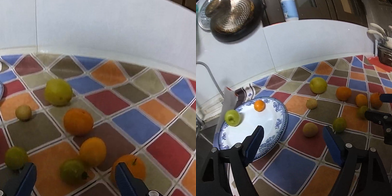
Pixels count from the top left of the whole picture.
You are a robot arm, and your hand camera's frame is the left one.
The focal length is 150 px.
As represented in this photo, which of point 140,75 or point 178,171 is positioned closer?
point 178,171

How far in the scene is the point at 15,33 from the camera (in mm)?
349

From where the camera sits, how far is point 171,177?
167 millimetres

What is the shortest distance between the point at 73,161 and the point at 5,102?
196 mm

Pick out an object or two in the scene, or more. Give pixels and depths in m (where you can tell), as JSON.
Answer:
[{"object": "green citrus", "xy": [73, 171], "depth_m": 0.138}, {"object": "stemmed orange", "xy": [130, 165]}]

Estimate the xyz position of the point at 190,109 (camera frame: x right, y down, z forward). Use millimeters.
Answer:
(242, 18, 329)

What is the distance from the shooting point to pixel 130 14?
33.0cm

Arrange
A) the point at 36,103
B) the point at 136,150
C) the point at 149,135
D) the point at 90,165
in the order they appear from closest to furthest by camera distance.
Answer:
the point at 90,165
the point at 136,150
the point at 149,135
the point at 36,103

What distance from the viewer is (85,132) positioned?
197 mm

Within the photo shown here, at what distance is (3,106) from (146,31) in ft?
1.244

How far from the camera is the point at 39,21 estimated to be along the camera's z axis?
0.337 metres

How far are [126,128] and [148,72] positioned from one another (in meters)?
0.202

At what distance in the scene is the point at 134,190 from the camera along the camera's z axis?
0.073 m

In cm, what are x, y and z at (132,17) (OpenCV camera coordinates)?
(9.6, -21.0, 33.4)

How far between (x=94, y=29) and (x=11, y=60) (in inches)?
9.54

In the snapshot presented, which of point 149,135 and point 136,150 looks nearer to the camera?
point 136,150

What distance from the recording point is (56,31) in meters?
0.356

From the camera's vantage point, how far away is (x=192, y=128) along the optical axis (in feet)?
0.878
